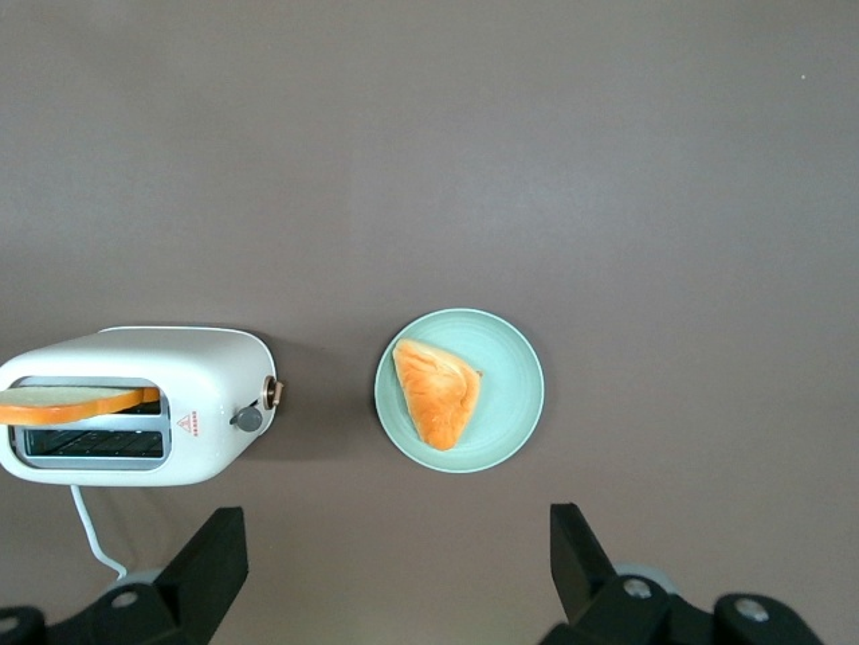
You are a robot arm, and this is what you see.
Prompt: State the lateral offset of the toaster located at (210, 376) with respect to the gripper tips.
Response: left: 0.201 m

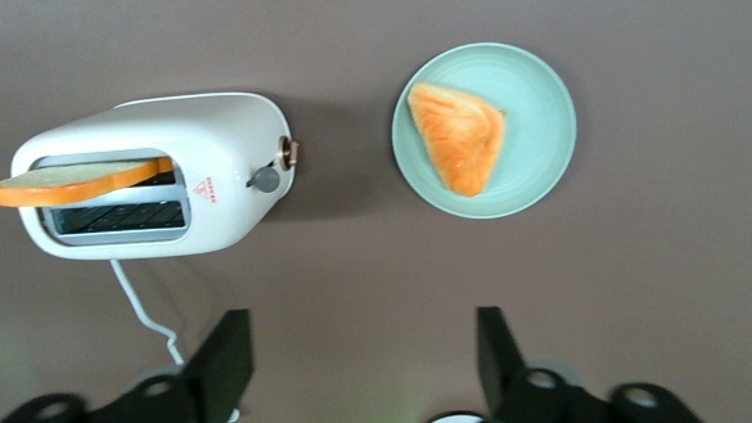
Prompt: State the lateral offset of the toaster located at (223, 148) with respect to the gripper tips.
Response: left: 0.146 m

